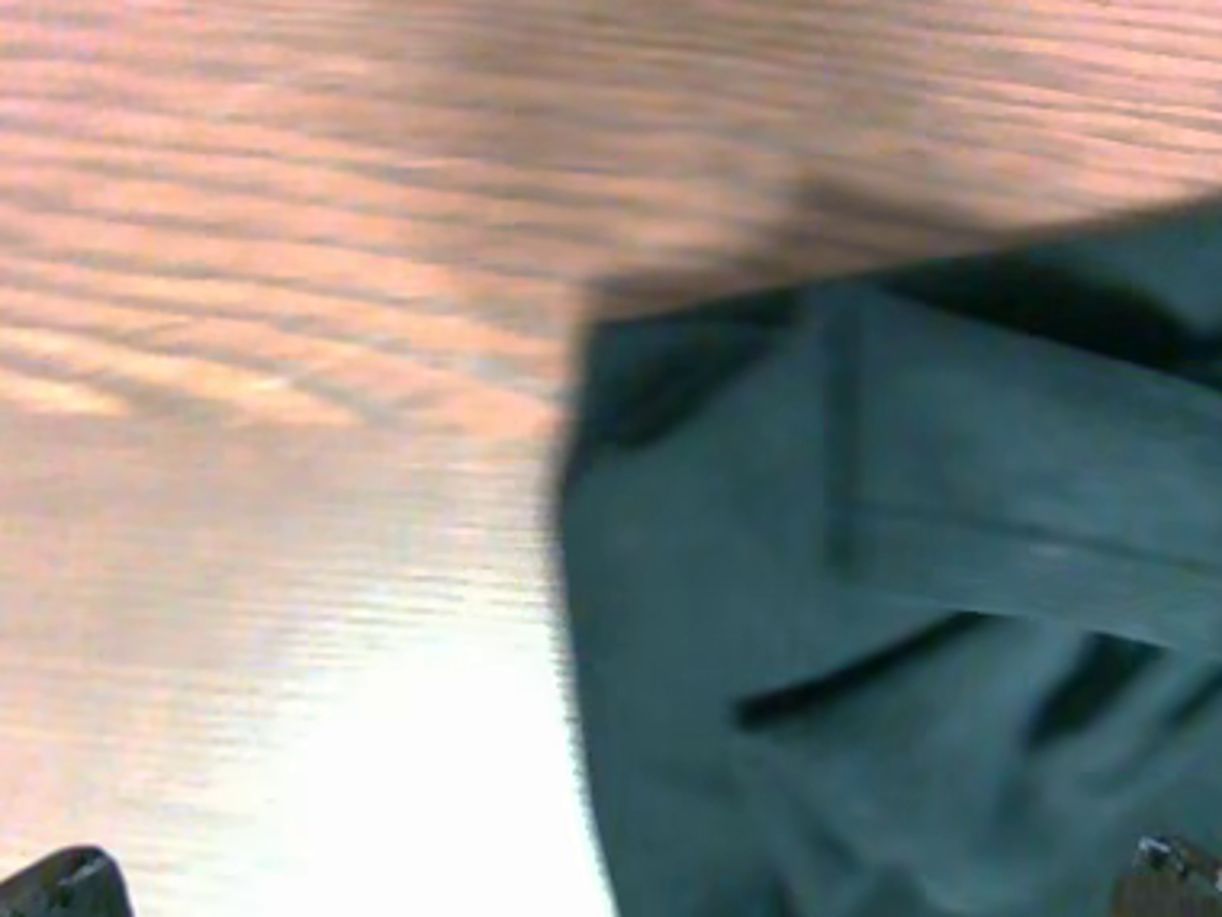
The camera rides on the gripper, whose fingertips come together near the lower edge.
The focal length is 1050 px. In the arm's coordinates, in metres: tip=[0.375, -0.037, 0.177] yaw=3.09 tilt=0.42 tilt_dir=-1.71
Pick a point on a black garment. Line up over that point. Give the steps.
Black garment: pixel (1101, 542)
Where the gripper would land: (593, 633)
Error right in the image ~ 0.132 m
Error up in the image ~ 0.025 m
Image right, in the arm's axes = (cos(yaw), sin(yaw)) = (cos(3.09), sin(3.09)) = (-0.999, 0.052)
Image up, in the arm's axes = (-sin(yaw), cos(yaw)) = (-0.052, -0.999)
Move = error right * image right + error up * image up = 0.132 * (-0.999, 0.052) + 0.025 * (-0.052, -0.999) = (-0.133, -0.018) m
Target = tip + move = (0.375, -0.037) + (-0.133, -0.018) = (0.242, -0.055) m
Distance to move = sqrt((-0.133)**2 + (-0.018)**2) = 0.134 m
Lined up before moving (within 0.02 m)? 0.134 >= 0.02, so no
